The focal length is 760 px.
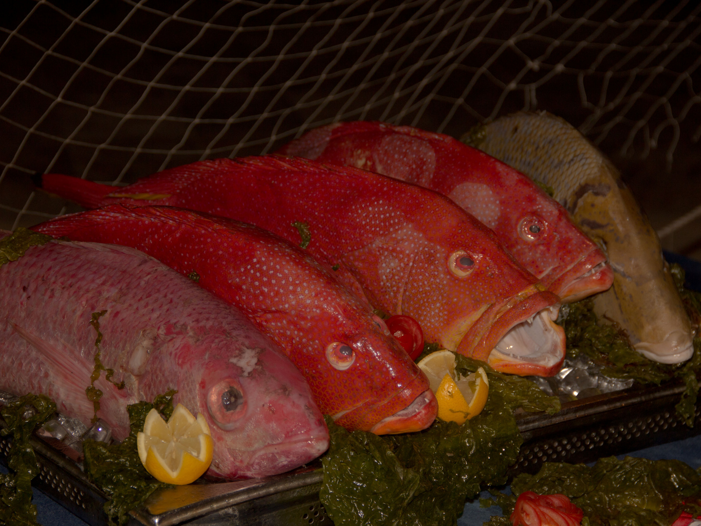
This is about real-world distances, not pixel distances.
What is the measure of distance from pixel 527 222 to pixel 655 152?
682 cm

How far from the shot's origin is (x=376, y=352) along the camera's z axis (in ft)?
6.57

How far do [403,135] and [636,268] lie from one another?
38.9 inches

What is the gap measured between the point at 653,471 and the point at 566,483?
34 cm

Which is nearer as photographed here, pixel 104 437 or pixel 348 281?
pixel 104 437

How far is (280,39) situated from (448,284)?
310 inches

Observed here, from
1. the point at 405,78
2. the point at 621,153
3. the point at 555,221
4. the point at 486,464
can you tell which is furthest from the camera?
the point at 621,153

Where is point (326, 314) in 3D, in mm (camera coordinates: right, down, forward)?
(-64, 139, 2050)

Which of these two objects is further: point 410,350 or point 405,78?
point 405,78

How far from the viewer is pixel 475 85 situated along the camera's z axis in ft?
30.4

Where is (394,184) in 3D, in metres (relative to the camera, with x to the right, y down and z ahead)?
(0.14, -0.26, 2.51)

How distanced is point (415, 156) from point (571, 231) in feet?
2.08

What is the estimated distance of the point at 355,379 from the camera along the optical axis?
6.59ft

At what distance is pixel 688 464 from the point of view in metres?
2.69

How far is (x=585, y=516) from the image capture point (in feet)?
7.27

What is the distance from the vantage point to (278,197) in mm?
2512

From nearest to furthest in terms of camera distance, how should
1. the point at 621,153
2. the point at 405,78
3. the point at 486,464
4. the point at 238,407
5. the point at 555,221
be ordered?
1. the point at 238,407
2. the point at 486,464
3. the point at 555,221
4. the point at 405,78
5. the point at 621,153

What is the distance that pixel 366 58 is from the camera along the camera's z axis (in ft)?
30.7

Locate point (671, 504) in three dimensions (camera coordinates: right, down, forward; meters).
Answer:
(1.01, 0.76, 2.40)

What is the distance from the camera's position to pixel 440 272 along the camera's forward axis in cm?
240

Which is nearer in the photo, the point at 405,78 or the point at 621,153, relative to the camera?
the point at 405,78

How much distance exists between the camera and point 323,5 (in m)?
3.77

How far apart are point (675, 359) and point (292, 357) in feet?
4.79
